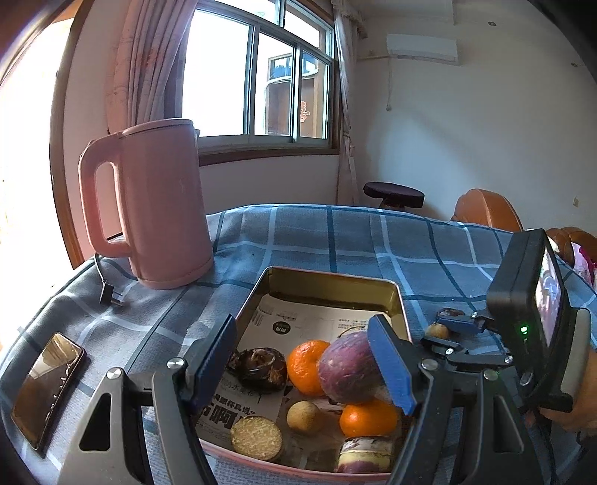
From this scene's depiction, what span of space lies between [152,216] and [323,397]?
283mm

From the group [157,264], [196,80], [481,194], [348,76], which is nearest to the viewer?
[157,264]

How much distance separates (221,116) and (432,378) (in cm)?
147.2

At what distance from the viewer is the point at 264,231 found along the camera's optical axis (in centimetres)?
39.8

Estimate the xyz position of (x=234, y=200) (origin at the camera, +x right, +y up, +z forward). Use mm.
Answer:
(-398, 342, 1325)

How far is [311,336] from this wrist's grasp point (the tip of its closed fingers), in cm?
10.9

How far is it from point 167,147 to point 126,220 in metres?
0.11

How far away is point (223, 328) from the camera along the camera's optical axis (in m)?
0.10

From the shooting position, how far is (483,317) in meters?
0.17

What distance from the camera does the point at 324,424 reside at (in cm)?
13.9

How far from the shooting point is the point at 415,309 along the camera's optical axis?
0.26 m

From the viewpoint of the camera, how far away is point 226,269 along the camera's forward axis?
0.34 meters

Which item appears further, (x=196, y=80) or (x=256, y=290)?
(x=196, y=80)

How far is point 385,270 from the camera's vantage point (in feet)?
1.14

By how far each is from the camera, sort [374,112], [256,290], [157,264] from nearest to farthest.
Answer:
[256,290] → [157,264] → [374,112]

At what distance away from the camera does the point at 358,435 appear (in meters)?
0.11

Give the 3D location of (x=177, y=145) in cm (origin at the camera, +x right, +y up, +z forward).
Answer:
(-15.7, 14.3, 23.8)

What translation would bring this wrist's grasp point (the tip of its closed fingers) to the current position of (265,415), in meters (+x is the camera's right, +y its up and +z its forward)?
(-0.027, -0.088, 0.016)

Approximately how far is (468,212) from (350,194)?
4.423 feet

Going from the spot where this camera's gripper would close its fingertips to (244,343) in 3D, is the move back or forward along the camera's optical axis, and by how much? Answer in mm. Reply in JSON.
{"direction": "forward", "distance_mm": 76}

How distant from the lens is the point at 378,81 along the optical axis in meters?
1.93

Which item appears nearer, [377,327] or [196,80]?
[377,327]

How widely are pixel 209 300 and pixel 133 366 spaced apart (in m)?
0.13

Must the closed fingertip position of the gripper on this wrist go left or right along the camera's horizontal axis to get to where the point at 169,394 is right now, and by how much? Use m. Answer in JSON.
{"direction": "left", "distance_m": 0.044}

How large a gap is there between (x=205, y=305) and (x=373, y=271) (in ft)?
0.82

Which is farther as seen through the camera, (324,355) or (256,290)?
(256,290)

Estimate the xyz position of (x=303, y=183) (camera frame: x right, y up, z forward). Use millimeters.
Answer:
(23, 634, 1910)
